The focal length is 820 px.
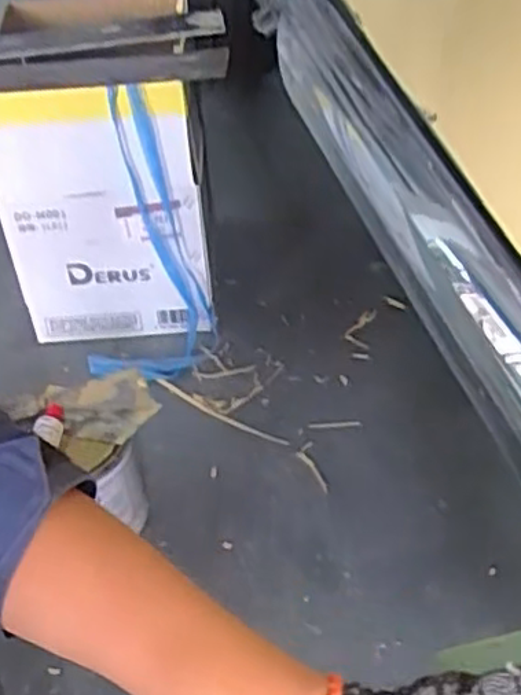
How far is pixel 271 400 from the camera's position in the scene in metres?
1.14

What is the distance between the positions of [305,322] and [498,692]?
3.324ft

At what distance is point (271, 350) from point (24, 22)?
1.931ft

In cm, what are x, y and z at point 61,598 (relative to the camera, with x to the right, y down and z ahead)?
(-8.6, 10.7, 33.8)

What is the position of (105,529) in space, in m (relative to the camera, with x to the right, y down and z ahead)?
(-0.071, 0.083, 0.367)

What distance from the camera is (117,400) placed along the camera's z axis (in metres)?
0.93

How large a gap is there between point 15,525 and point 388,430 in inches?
29.95

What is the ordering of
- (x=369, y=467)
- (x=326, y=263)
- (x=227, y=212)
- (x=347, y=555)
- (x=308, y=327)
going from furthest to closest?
(x=227, y=212) → (x=326, y=263) → (x=308, y=327) → (x=369, y=467) → (x=347, y=555)

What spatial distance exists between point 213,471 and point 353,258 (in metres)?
0.53

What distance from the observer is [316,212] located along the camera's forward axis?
1.46 meters

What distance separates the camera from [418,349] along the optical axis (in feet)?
3.83

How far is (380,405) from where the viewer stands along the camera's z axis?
1.09 metres

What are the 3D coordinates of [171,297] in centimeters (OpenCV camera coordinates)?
(-13.0, -6.8, 122.4)

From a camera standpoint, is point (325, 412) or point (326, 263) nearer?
point (325, 412)

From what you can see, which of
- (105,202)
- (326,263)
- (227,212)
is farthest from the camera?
(227,212)

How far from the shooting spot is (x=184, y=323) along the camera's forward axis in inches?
49.19

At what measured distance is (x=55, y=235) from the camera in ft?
3.85

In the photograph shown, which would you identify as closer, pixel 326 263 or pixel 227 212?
pixel 326 263

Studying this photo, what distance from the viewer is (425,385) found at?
3.638 feet

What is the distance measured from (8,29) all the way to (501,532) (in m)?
0.99

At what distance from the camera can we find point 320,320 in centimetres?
129.6

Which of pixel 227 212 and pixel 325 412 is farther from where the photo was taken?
pixel 227 212

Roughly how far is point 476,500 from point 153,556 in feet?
2.18
